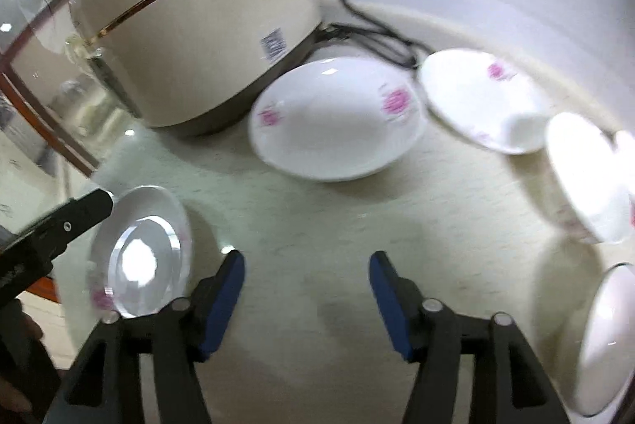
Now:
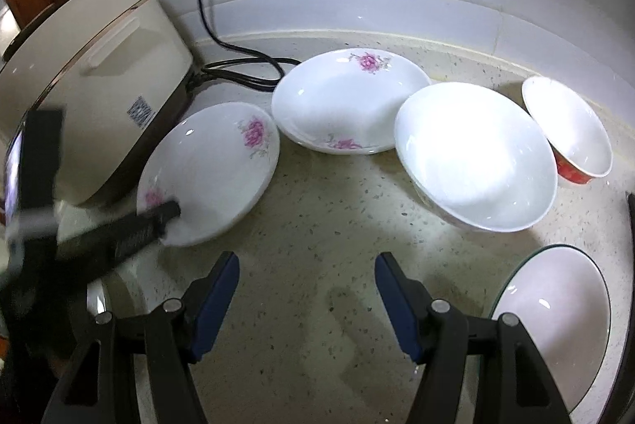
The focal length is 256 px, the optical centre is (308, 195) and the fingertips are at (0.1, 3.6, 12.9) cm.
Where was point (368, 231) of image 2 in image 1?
[493, 222]
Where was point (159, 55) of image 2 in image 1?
out of view
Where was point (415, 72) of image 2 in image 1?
[539, 94]
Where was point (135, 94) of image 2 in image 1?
[274, 25]
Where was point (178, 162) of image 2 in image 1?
[309, 95]
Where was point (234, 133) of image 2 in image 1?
[374, 93]
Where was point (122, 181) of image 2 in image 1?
[227, 113]
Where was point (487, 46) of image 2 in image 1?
[593, 90]
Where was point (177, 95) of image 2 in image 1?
[307, 42]
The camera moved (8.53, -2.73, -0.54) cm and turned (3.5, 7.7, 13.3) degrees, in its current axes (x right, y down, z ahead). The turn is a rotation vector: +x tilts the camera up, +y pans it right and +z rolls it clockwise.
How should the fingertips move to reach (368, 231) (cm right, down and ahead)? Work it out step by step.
Same point in image 1: (493, 222)
Lens distortion: too large to triangulate
Depth by eye ≈ 18.4 cm
Right of the camera = (x − centre x) × depth / focal length = (368 − 308) × 18.4 / 256 = 4.3 cm
Down from the camera = (y − centre y) × depth / focal length = (231 − 195) × 18.4 / 256 = 2.6 cm
Offset = (right, down, depth) − fingertips = (4.3, 2.6, 18.4) − (0.1, 3.6, 12.9) = (4.2, -1.0, 5.5) cm
If I closed now, would that point be between the fingertips? no
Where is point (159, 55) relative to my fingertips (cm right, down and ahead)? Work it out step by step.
Same point in image 1: out of view, so can't triangulate
Depth by eye ≈ 21.7 cm
Right of the camera ≈ -16.5 cm
Down from the camera ≈ -15.4 cm
Offset = (right, down, depth) − fingertips = (-16.5, -15.4, 21.7) − (0.1, 3.6, 12.9) = (-16.6, -19.0, 8.8) cm
If I closed now, would that point be between the fingertips? no
